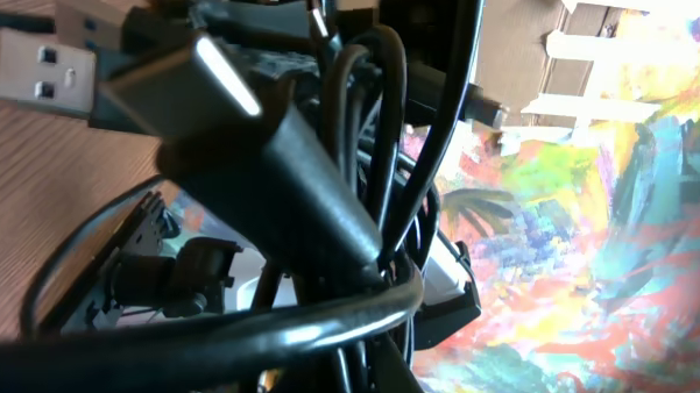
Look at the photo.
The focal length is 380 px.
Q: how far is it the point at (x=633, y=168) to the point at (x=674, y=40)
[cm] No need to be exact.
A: 33 centimeters
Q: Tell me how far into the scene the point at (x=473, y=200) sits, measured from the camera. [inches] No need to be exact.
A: 42 inches
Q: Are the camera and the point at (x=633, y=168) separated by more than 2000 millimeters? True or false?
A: False
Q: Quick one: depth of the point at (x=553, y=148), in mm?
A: 946 millimeters
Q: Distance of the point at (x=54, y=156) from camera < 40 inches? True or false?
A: True
